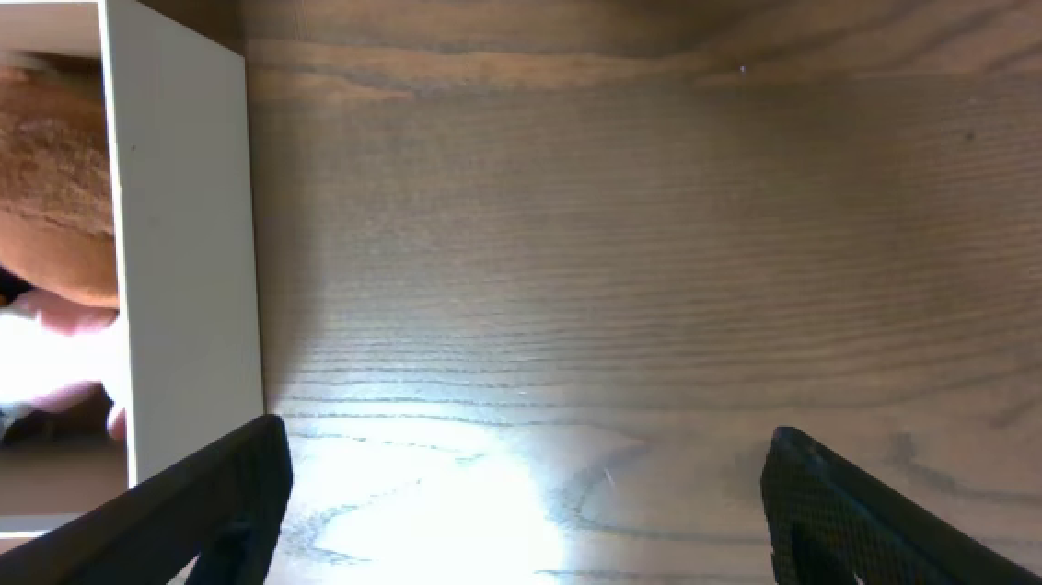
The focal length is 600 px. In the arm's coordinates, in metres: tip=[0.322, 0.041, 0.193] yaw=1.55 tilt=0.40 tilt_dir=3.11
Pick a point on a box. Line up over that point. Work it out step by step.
Box: pixel (19, 492)
Where the gripper would land: (523, 311)
Error right in the image ≈ -0.198 m
Error up in the image ≈ -0.065 m
Image right, in the arm's axes = (cos(yaw), sin(yaw)) = (cos(1.55), sin(1.55)) = (0.021, 1.000)
Image up, in the arm's axes = (-sin(yaw), cos(yaw)) = (-1.000, 0.021)
Move = error right · image right + error up · image up = -0.198 · (0.021, 1.000) + (-0.065) · (-1.000, 0.021) = (0.061, -0.199) m
Target = tip + move = (0.322, 0.041) + (0.061, -0.199) = (0.383, -0.158) m
Distance to move = √(0.061² + (-0.199)²) = 0.208 m
Lined up before the move (within 0.02 m)? 0.208 ≥ 0.02, so no
